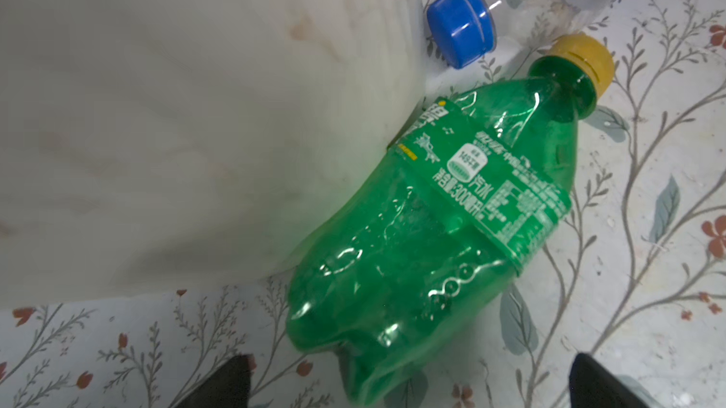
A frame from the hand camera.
Operator: Claim one: the green bottle seen at (460, 204) is bigger than the blue cap seen at (460, 20). Claim two: the blue cap seen at (460, 20) is bigger than the green bottle seen at (460, 204). Which claim is false, claim two or claim one?
Robot: claim two
Operator: Suppose a detector swapped the horizontal pixel positions of the yellow cap seen at (578, 48) and the blue cap seen at (460, 20), with x growing rightward. Would the x-value it gives the yellow cap seen at (578, 48) be too small or too large?
Robot: too small
Operator: The blue cap seen at (460, 20) is smaller than the green bottle seen at (460, 204) in real life: true or false?
Robot: true
Operator: If we want the yellow cap seen at (578, 48) and the green bottle seen at (460, 204) less likely to touch, which way should the yellow cap seen at (578, 48) be nudged sideways in the picture, left or right?
Robot: right
Operator: If you slide a sheet of paper up over the printed photo from its bottom edge, which of the blue cap seen at (460, 20) or the green bottle seen at (460, 204) gets hidden first?
Robot: the green bottle
Operator: If you cropped rows off the bottom of the photo one at a time, which of the green bottle seen at (460, 204) or the yellow cap seen at (578, 48) would disappear first?
Robot: the green bottle
